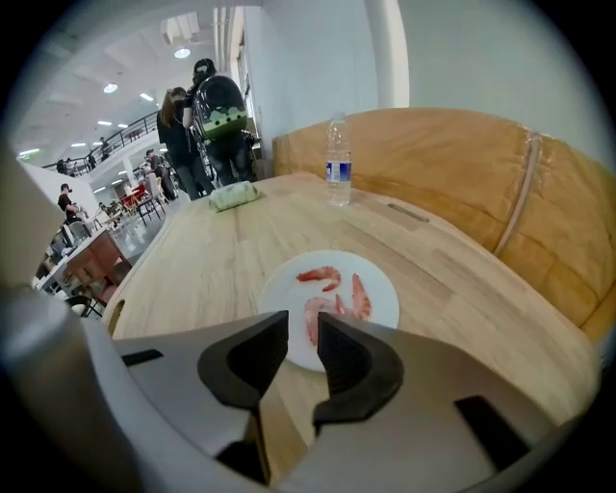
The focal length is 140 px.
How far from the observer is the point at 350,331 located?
0.069m

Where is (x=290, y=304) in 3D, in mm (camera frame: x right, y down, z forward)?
(-19, 72, 163)

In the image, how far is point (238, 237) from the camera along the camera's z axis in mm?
307

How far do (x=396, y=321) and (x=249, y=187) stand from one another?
53.1cm

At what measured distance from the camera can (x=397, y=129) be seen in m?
0.315

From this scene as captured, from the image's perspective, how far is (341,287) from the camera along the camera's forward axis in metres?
0.176

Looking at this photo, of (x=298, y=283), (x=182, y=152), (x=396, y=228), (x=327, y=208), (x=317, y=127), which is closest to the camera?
(x=298, y=283)

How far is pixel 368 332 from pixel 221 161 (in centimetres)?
139.1

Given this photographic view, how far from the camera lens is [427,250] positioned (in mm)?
211

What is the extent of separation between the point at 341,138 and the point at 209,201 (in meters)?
0.438

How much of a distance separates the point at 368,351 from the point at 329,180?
0.366 metres

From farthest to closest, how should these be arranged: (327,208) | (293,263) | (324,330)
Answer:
(327,208), (293,263), (324,330)

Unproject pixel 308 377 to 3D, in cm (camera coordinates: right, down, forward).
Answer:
(0.2, 12.0, 10.3)

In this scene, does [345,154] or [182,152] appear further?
[182,152]

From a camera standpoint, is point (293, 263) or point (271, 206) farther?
point (271, 206)

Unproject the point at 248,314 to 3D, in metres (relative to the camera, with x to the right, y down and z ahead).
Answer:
(-0.070, 0.086, 0.159)

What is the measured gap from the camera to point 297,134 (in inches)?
32.89

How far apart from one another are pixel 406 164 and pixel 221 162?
4.172 ft

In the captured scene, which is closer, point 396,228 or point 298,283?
point 298,283

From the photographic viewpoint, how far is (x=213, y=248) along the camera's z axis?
0.918ft

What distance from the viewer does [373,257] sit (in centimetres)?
21.6

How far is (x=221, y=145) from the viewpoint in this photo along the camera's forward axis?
91.4cm

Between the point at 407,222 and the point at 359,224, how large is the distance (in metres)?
0.115
